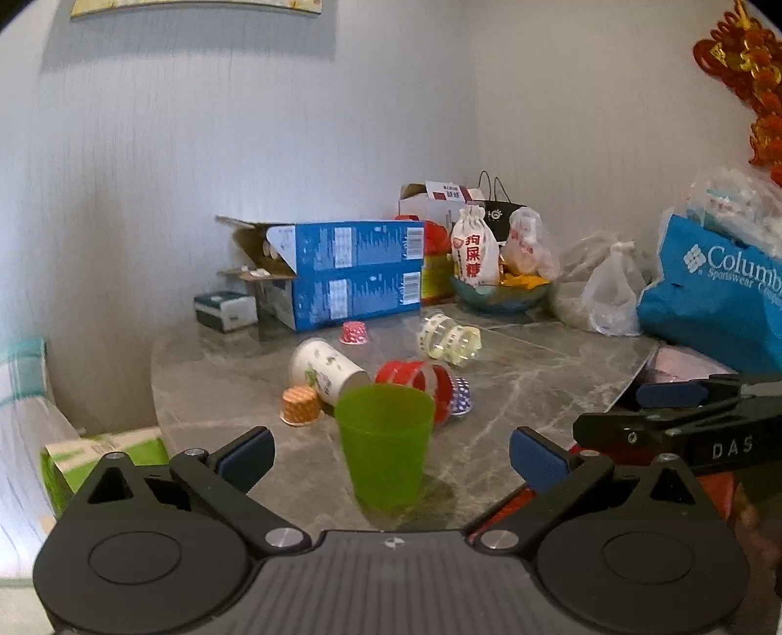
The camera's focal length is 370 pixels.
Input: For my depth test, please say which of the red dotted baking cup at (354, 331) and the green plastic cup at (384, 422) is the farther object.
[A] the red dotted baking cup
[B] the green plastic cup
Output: [A]
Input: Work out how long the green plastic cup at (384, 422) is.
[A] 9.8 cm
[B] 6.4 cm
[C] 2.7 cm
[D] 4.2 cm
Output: [A]
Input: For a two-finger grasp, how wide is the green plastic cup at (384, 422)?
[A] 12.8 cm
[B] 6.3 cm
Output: [B]
